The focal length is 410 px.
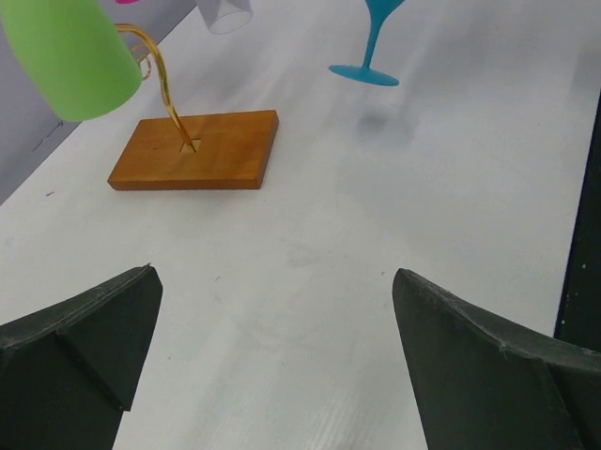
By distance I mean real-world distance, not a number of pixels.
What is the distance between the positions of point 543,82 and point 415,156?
7.35 inches

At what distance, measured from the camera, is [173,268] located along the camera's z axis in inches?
17.71

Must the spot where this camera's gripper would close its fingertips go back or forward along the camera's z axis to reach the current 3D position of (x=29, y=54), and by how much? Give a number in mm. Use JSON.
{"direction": "forward", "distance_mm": 138}

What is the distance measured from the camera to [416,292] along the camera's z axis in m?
0.122

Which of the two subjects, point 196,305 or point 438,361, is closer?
point 438,361

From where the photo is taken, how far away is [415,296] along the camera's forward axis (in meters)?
0.122

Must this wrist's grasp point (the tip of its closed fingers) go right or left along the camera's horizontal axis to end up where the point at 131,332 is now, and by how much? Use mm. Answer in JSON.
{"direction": "left", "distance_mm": 42}

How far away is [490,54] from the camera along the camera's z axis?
21.34 inches

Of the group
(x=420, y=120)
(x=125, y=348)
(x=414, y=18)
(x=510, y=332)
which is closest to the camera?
(x=510, y=332)

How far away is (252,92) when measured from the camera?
605mm

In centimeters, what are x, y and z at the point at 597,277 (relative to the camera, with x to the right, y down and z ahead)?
(25.1, 4.5, 34.8)

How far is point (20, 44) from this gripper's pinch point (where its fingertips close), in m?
0.277

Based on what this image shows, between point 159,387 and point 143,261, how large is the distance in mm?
152

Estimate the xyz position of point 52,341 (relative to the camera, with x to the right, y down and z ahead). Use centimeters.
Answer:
(-5.2, 2.4, 8.2)

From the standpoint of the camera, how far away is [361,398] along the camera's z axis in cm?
33.4

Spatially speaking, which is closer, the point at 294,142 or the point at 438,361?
the point at 438,361

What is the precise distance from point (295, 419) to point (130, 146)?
1.389 ft

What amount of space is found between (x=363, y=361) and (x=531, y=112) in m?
0.345

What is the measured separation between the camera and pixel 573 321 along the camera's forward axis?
1.095ft

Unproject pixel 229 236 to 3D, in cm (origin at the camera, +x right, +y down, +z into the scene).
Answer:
(-8.1, 1.3, 45.9)

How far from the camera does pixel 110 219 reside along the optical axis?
0.515 m

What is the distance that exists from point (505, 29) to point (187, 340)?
1.885ft

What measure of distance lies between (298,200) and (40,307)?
1.061 ft

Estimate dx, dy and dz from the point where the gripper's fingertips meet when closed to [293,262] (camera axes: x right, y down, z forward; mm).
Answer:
(2, 21, 273)

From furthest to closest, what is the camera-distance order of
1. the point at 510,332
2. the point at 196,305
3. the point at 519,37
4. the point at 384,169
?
1. the point at 519,37
2. the point at 384,169
3. the point at 196,305
4. the point at 510,332

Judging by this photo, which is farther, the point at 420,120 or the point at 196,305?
the point at 420,120

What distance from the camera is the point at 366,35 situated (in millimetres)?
626
